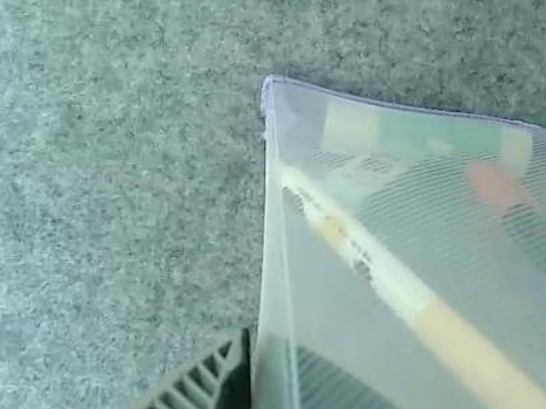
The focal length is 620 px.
Operator: Could you estimate how far the small green-and-white block at x=412, y=140 is from the camera?
a. 52 centimetres
b. 25 centimetres
c. 231 centimetres
d. 110 centimetres
Robot: b. 25 centimetres
Operator: Estimate the distance from the camera to the spot at pixel x=86, y=238.
a. 14 centimetres
b. 26 centimetres
Robot: b. 26 centimetres
Operator: distance from camera to the spot at pixel x=81, y=45?
a. 5 centimetres
b. 15 centimetres
c. 9 centimetres
d. 26 centimetres
Robot: d. 26 centimetres
Operator: What distance is the spot at pixel x=182, y=73 from the camera at?
a. 44 centimetres
b. 26 centimetres
c. 16 centimetres
Robot: b. 26 centimetres
Operator: If you measured straight from the small green-and-white block at x=412, y=140 to the spot at pixel x=225, y=185 with a ruler, what would you get?
a. 8 centimetres
b. 5 centimetres
c. 3 centimetres
Robot: a. 8 centimetres
